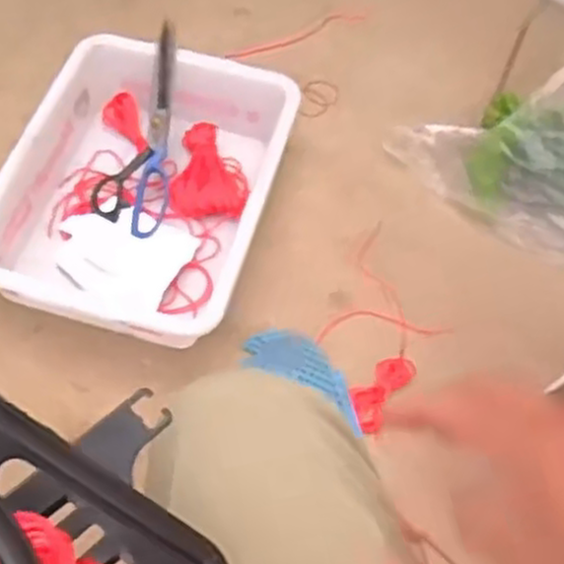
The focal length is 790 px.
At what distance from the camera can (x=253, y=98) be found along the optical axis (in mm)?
1064

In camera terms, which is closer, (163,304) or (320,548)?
(320,548)

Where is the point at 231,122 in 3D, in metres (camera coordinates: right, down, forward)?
(-0.070, -0.212, 1.077)

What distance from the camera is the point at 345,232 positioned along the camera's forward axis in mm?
1034

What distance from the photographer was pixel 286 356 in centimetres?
89.4

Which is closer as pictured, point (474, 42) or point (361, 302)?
point (361, 302)

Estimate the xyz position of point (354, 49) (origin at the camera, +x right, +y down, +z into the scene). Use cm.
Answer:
(10.5, -34.9, 125.4)

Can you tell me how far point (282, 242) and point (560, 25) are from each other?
1.459 feet

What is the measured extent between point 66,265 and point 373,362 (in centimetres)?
37.9

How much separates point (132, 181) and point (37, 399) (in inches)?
12.34

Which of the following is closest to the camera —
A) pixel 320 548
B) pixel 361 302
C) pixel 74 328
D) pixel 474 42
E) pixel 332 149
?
pixel 320 548

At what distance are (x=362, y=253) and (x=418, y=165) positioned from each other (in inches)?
7.06

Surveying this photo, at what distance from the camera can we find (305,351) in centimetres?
90.4

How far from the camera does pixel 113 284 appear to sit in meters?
0.902

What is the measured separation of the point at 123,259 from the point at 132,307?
8.9 cm

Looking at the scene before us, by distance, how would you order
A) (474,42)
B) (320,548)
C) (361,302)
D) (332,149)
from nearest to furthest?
(320,548) → (361,302) → (332,149) → (474,42)

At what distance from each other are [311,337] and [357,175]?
0.873ft

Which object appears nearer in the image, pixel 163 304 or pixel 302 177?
pixel 163 304

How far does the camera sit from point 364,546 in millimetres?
394

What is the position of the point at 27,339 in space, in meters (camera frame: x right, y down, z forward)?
(-0.288, 0.065, 0.860)

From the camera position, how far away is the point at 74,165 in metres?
1.047

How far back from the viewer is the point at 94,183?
102.0cm

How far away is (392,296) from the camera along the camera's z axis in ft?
3.231
